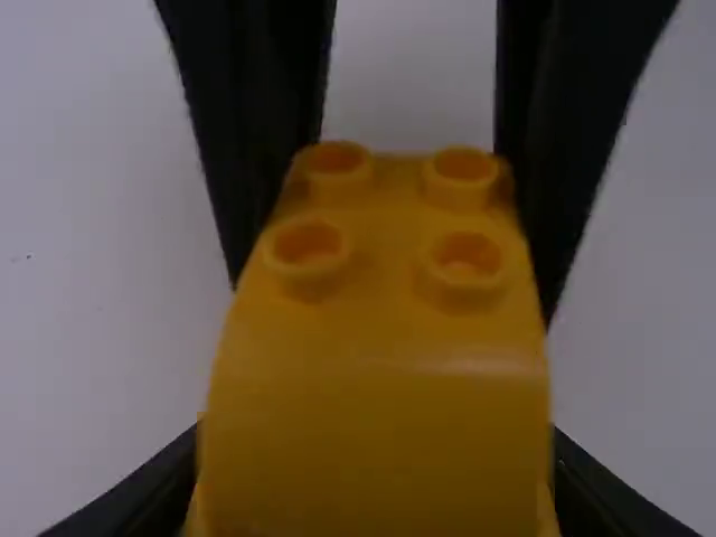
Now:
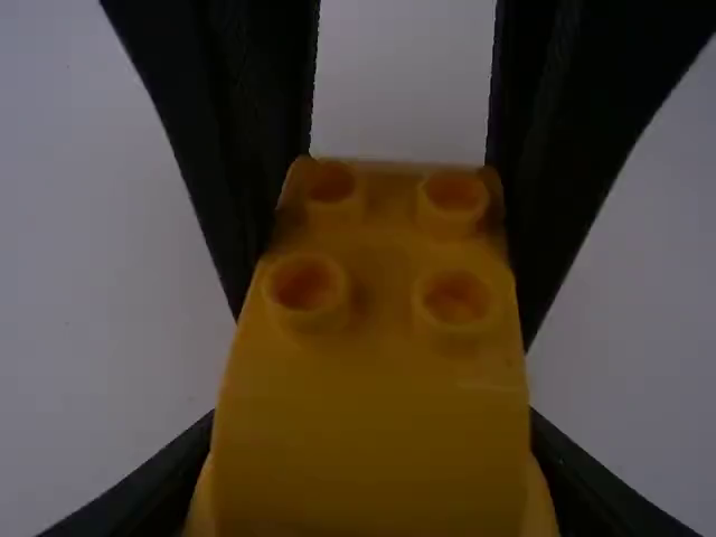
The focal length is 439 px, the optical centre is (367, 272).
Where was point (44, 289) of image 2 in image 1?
[84, 277]
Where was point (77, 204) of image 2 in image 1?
[118, 197]
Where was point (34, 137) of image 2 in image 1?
[80, 132]
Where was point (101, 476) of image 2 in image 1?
[133, 459]
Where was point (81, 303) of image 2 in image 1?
[119, 292]
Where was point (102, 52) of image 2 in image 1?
[146, 54]
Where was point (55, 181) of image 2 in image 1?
[98, 175]
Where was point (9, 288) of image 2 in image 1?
[52, 274]
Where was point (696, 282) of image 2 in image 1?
out of view
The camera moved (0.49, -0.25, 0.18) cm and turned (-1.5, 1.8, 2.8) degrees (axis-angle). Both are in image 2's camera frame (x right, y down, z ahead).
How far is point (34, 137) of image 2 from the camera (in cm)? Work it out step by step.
In image 1: (80, 132)
Lens distortion: small
With the camera's turn undone = (80, 132) rotated by (1.5, -1.8, -2.8) degrees = (50, 131)
Disparity in x = 50 - 34 = 16 px
Pixels from centre = 50 - 367 = -317 px
Depth = (focal length × move right - pixels from centre × move ahead) / disparity = (439 × 0.49 - (-317) × 0.18) / 16 = (215.11 - (-57.06)) / 16 = 272.17 / 16 = 17.0 cm
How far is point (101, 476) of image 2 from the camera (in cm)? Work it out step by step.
In image 1: (133, 459)
Lens distortion: small
With the camera's turn undone = (133, 459) rotated by (1.5, -1.8, -2.8) degrees = (127, 460)
Disparity in x = 127 - 101 = 26 px
Pixels from centre = 127 - 367 = -240 px
Depth = (focal length × move right - pixels from centre × move ahead) / disparity = (439 × 0.49 - (-240) × 0.18) / 26 = (215.11 - (-43.2)) / 26 = 258.31 / 26 = 9.9 cm
